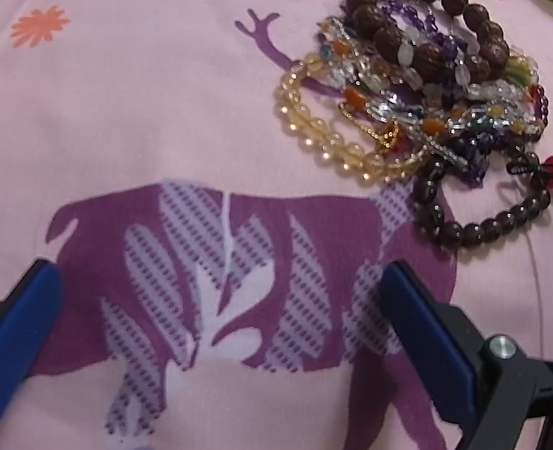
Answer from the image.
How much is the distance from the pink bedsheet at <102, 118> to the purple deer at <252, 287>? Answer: 8.3 centimetres
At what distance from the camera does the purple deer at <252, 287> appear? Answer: 11.7 centimetres
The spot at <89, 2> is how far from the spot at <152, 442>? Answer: 19.4 centimetres
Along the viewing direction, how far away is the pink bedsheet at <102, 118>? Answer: 12.9 centimetres
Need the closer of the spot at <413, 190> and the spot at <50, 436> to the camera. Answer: the spot at <50, 436>
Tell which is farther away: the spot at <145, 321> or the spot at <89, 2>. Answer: the spot at <89, 2>
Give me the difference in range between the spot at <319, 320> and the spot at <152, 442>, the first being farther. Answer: 2.1 centimetres
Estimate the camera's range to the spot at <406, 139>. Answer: 14.2 centimetres
